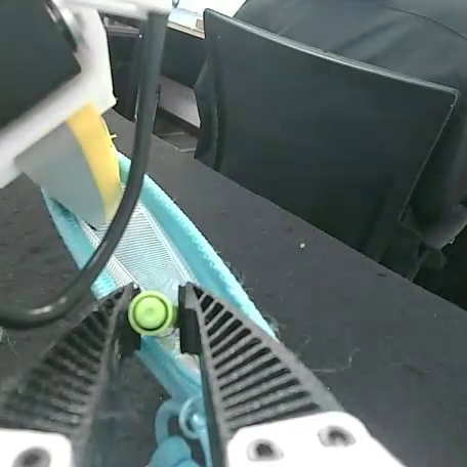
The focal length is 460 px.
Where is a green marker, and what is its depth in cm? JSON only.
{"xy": [152, 312], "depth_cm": 12.4}
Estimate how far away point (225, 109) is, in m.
0.789
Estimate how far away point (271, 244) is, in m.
0.475
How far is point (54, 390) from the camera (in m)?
0.090
